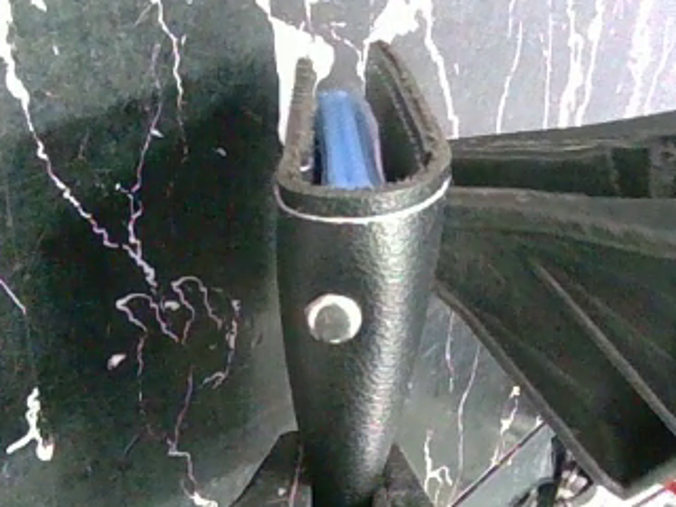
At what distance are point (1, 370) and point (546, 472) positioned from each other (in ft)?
1.069

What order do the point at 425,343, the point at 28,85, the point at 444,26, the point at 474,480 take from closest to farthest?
the point at 28,85, the point at 444,26, the point at 425,343, the point at 474,480

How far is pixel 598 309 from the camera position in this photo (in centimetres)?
16.2

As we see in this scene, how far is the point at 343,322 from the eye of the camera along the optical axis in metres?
0.100

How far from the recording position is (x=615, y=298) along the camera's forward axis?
160mm

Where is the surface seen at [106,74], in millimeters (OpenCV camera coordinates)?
(-37, -28, 136)

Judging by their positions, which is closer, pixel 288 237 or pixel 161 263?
pixel 288 237

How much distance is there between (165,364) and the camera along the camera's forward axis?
16.7 centimetres

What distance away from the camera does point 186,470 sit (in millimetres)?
184

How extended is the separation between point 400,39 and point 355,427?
11.3cm

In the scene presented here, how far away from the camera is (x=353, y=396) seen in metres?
0.104

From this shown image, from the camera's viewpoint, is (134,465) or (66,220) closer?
(66,220)

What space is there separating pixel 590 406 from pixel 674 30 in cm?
21.5

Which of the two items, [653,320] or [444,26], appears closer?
[653,320]

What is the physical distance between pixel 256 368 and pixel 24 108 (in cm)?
8.5

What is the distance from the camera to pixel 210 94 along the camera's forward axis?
0.507 ft

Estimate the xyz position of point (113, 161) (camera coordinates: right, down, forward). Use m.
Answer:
(-0.038, -0.015, 0.142)

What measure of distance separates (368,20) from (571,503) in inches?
12.03

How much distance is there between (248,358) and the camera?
0.188 m

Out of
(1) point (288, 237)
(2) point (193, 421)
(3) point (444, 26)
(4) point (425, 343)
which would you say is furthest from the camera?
(4) point (425, 343)

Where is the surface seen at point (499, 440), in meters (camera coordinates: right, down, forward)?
(0.067, 0.077, 0.335)

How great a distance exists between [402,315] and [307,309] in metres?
0.012

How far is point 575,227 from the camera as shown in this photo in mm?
153
